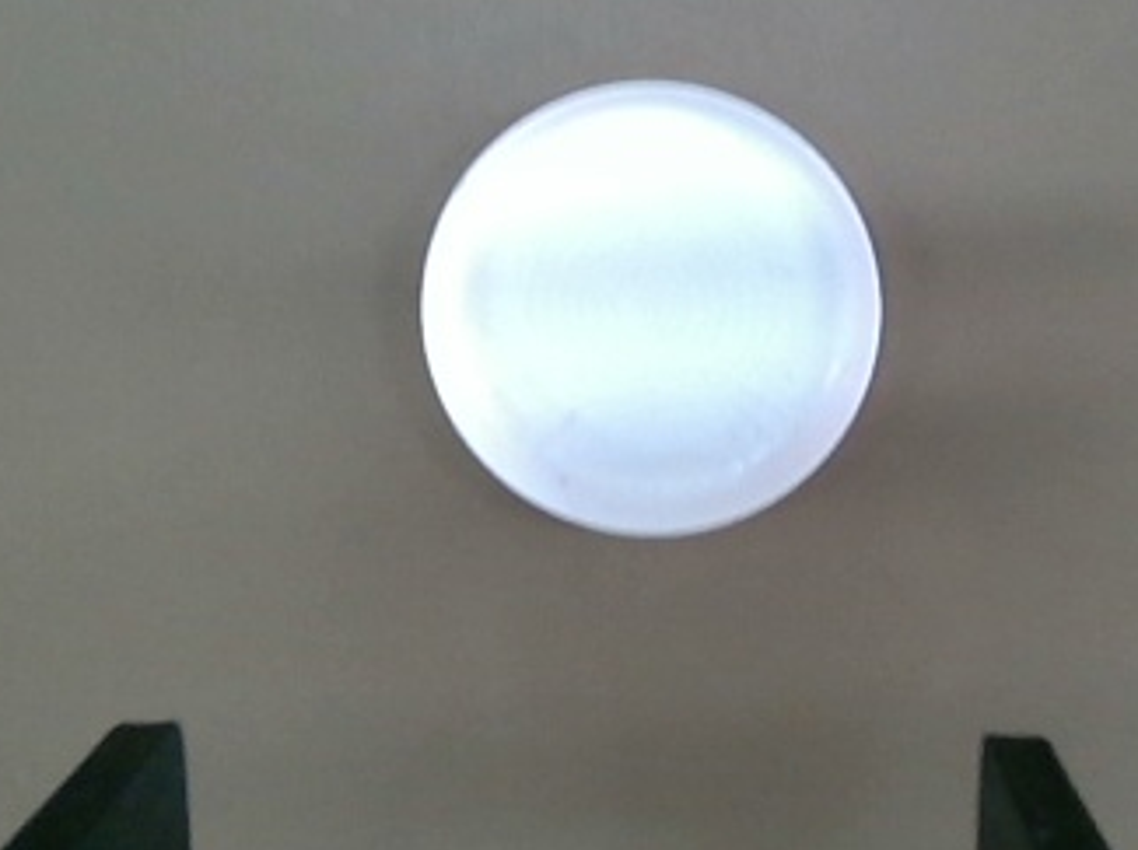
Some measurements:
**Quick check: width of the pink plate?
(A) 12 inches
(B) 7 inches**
B

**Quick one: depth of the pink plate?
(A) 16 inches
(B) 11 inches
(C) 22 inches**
C

